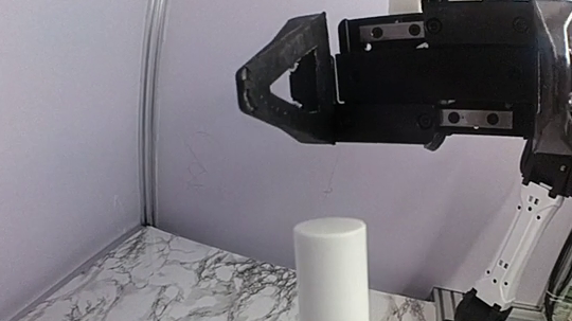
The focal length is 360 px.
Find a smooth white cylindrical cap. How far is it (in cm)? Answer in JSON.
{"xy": [332, 267], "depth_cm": 7.0}
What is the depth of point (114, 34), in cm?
58.4
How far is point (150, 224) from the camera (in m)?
0.848
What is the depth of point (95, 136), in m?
0.615
